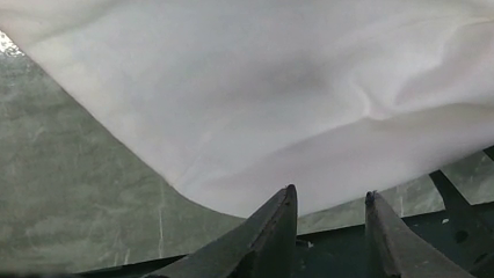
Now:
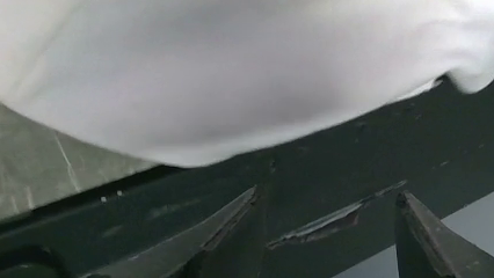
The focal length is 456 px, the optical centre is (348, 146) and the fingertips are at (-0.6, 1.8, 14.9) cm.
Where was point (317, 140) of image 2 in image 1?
[341, 250]
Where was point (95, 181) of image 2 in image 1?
[174, 252]
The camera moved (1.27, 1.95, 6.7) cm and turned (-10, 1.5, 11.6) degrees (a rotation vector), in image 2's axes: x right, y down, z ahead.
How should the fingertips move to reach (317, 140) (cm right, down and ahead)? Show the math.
In image 1: (341, 250)
Lens distortion: small
With the camera's turn undone = (341, 250) rotated by (10, -1.5, -11.6) degrees = (342, 170)
Parallax in y = 170 - 140 = 30 px
Pixels from centre = 170 - 146 = 24 px
Depth = (focal length * move down - pixels from centre * move ahead) / parallax = (456 * 1.95 - 24 * 6.7) / 30 = (889.2 - 160.8) / 30 = 728.4 / 30 = 24.3 cm
Right of the camera = (x - centre x) * depth / focal length = (317 - 348) * 24.3 / 456 = -1.7 cm
Down from the camera = (y - centre y) * depth / focal length = (140 - 146) * 24.3 / 456 = -0.3 cm
Offset = (right, down, depth) - fingertips = (-1.7, -0.3, 24.3) - (-0.6, 1.8, 14.9) = (-1.1, -2.1, 9.4) cm
Is that point where the fingertips would close? no
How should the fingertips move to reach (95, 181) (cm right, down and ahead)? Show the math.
In image 1: (174, 252)
Lens distortion: small
With the camera's turn undone = (174, 252) rotated by (10, -1.5, -11.6) degrees = (182, 205)
Parallax in x = 182 - 95 = 87 px
Pixels from centre = 182 - 348 = -166 px
Depth = (focal length * move right - pixels from centre * move ahead) / parallax = (456 * 1.27 - (-166) * 6.7) / 87 = (579.12 - (-1112.2)) / 87 = 1691.32 / 87 = 19.4 cm
Right of the camera = (x - centre x) * depth / focal length = (95 - 348) * 19.4 / 456 = -10.8 cm
Down from the camera = (y - centre y) * depth / focal length = (181 - 146) * 19.4 / 456 = 1.5 cm
Offset = (right, down, depth) - fingertips = (-10.8, 1.5, 19.4) - (-0.6, 1.8, 14.9) = (-10.2, -0.3, 4.5) cm
Is that point where the fingertips would close? no
